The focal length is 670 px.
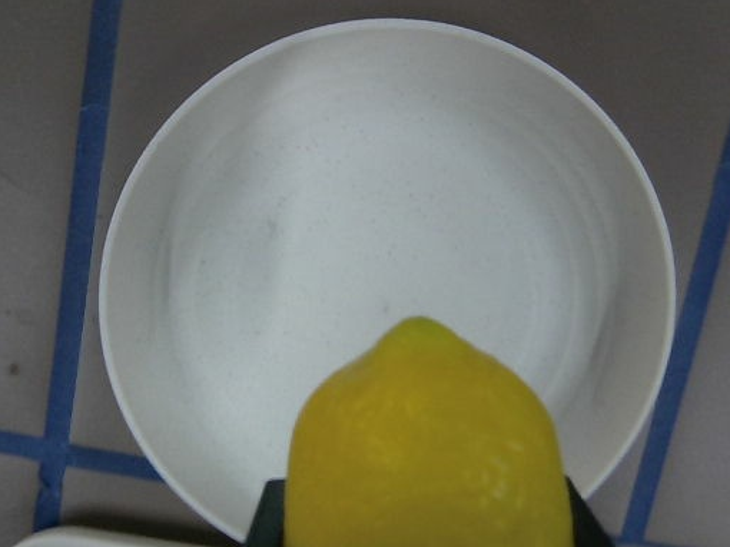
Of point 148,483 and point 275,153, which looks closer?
point 275,153

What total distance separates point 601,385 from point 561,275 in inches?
1.74

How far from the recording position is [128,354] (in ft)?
0.767

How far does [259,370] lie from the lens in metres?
0.254

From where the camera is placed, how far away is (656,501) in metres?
0.272

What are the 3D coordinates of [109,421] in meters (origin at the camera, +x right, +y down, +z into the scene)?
(-0.100, 0.058, 0.262)

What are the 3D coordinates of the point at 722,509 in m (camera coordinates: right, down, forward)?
(0.147, 0.097, 0.273)

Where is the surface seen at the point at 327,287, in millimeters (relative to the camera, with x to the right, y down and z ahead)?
(-14, 5, 250)

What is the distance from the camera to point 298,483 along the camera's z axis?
0.431 ft

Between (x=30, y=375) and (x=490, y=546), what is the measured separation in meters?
0.207

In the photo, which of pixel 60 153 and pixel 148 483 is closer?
pixel 60 153

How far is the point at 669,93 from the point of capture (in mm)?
242

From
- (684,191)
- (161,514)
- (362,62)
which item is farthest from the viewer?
(161,514)

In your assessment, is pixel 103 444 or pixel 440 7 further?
pixel 103 444

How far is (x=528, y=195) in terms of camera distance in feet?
0.797

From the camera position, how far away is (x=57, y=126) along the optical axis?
0.241 metres

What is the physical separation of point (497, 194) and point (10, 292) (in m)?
0.186

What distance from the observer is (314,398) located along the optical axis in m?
0.143

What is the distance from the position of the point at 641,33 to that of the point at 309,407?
0.186 metres

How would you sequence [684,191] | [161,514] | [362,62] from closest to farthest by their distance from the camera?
[362,62]
[684,191]
[161,514]

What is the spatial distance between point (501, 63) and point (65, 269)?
17.4 centimetres

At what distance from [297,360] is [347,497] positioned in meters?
0.135

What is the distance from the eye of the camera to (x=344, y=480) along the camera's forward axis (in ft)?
0.404
